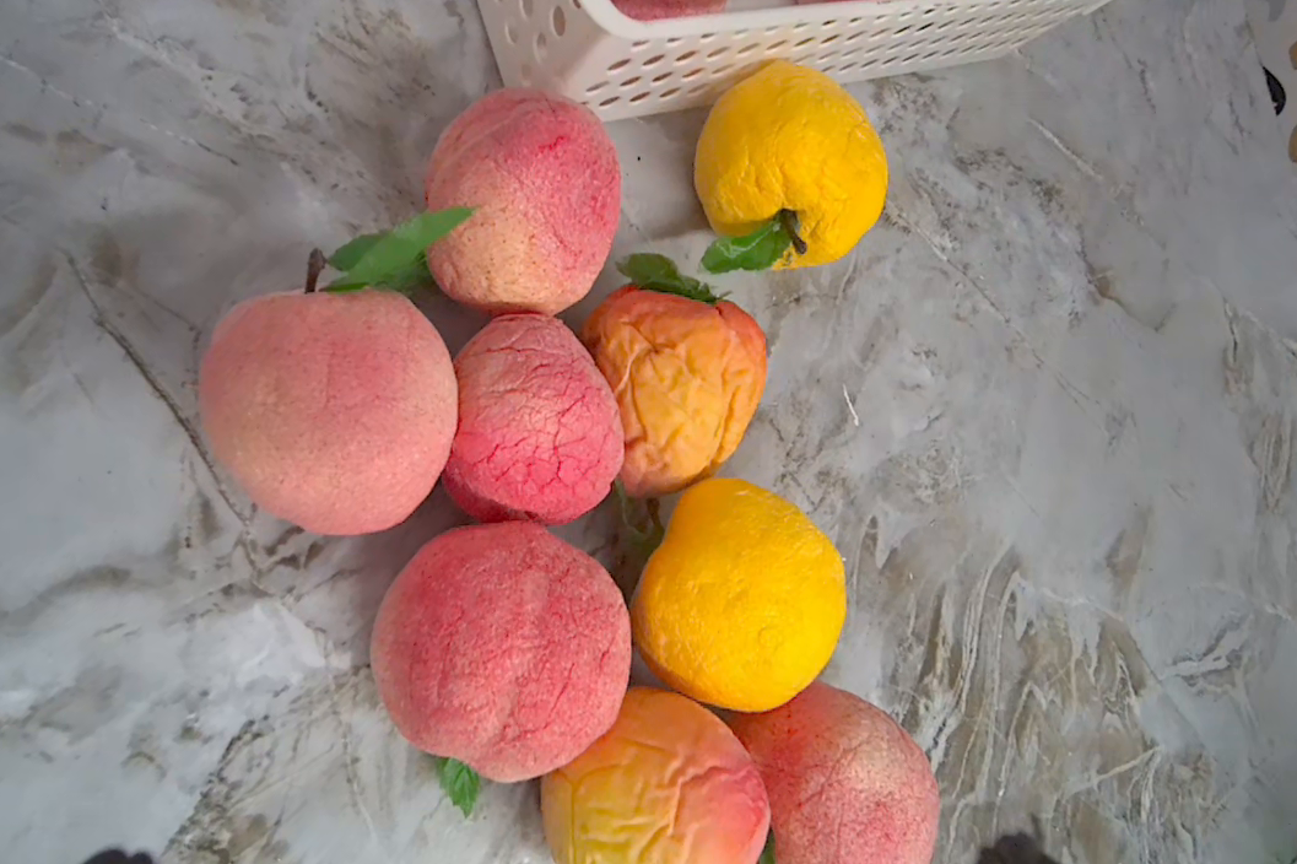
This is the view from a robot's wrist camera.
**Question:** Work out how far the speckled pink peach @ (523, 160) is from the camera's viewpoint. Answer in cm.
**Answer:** 24.0

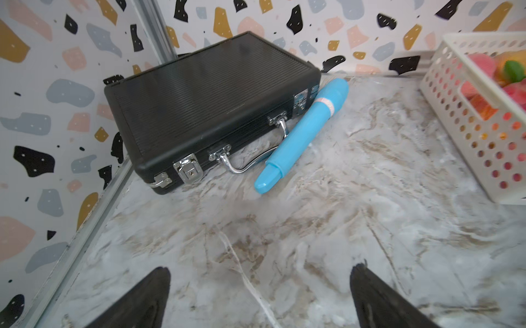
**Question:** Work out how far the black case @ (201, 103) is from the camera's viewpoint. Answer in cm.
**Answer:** 25.9

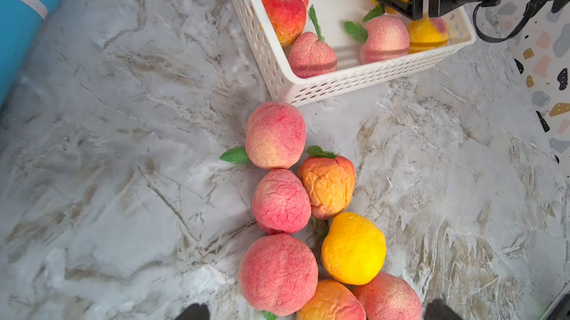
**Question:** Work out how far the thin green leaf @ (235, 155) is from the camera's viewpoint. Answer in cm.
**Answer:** 28.2

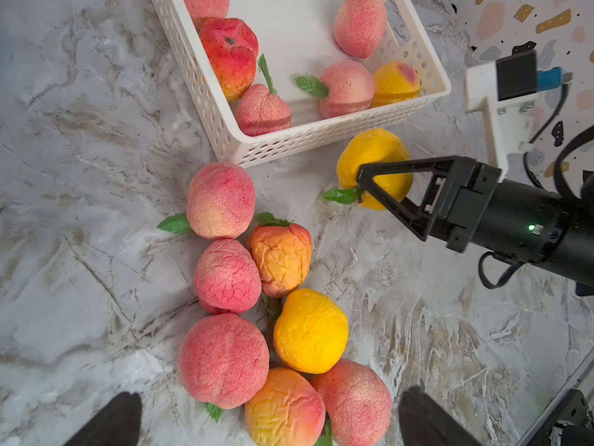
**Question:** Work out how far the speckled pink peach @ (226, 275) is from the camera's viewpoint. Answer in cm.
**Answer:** 24.6

